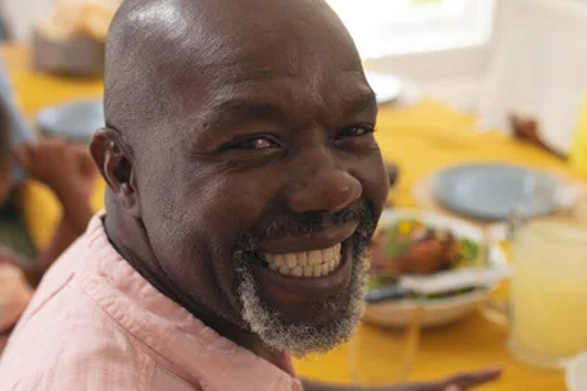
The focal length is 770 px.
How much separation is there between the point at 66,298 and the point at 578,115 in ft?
6.88

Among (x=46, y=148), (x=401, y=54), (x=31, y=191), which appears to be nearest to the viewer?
(x=46, y=148)

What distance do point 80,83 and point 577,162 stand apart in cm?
148

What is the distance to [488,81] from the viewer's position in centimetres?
284

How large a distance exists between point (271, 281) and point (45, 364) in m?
0.18

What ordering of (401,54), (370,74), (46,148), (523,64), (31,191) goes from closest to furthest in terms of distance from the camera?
(46,148), (31,191), (370,74), (523,64), (401,54)

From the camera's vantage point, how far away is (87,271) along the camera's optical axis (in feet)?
2.18

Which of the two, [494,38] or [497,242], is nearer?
[497,242]

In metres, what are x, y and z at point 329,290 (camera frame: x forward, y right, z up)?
(0.63, 0.03, -0.08)

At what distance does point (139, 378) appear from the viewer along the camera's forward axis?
0.58 m

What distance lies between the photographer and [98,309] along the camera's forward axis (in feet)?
2.03

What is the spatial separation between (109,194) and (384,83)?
163cm

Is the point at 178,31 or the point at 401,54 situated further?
the point at 401,54

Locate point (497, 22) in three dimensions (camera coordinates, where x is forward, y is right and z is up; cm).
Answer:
(448, 120, 102)

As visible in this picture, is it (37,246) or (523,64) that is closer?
(37,246)

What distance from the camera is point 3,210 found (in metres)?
1.78

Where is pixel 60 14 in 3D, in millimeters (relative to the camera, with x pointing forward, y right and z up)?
(2437, -733, 570)

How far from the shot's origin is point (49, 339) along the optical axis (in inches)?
23.4

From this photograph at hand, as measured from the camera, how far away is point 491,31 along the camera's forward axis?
4.55m

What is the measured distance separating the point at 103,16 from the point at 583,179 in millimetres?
1525

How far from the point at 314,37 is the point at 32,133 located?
143cm

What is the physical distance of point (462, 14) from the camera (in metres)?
4.58

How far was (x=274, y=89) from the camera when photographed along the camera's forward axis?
1.90 feet
